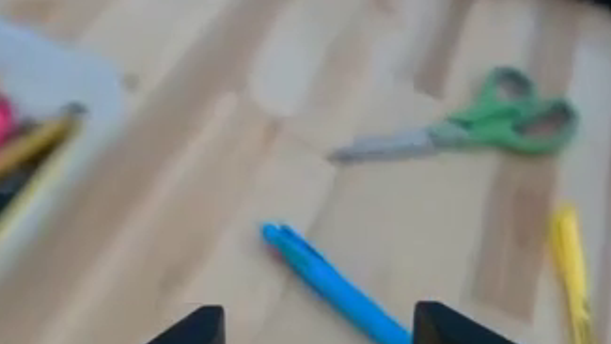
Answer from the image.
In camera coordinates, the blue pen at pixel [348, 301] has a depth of 0.313 metres.
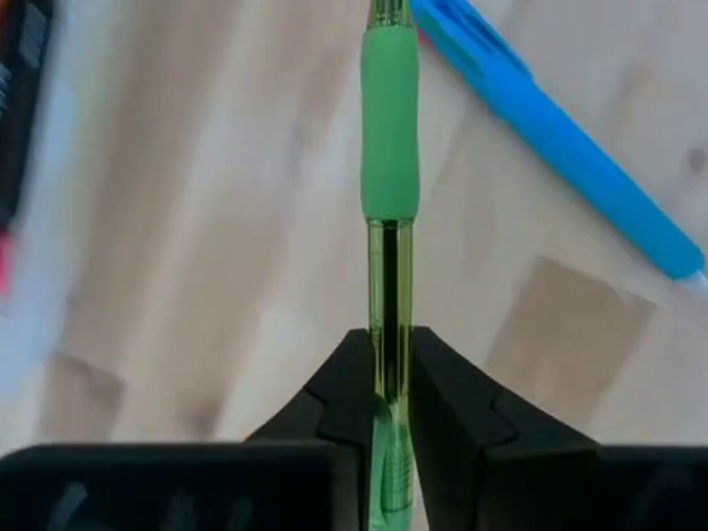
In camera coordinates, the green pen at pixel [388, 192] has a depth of 0.088 metres.
